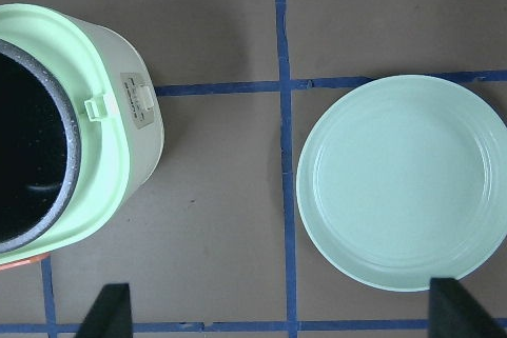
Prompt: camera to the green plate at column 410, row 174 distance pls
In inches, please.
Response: About 18.3 in

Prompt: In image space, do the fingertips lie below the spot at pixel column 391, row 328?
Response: No

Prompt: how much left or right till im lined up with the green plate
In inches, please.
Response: Right: 5.8 in

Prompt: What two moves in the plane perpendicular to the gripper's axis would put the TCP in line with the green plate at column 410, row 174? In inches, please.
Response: Right: 5.8 in; down: 1.3 in

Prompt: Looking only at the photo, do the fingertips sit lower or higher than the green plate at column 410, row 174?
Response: Lower

